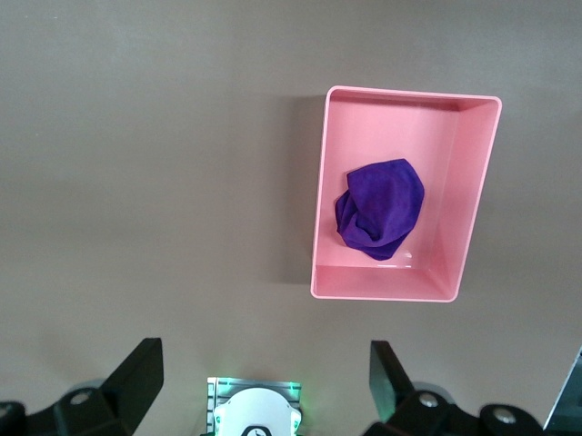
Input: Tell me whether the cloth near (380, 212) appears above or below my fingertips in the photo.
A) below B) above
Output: B
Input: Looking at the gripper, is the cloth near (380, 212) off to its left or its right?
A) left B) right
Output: B
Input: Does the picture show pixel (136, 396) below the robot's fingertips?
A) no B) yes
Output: B
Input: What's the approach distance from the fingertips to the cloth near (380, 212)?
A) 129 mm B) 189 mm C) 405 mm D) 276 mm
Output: C
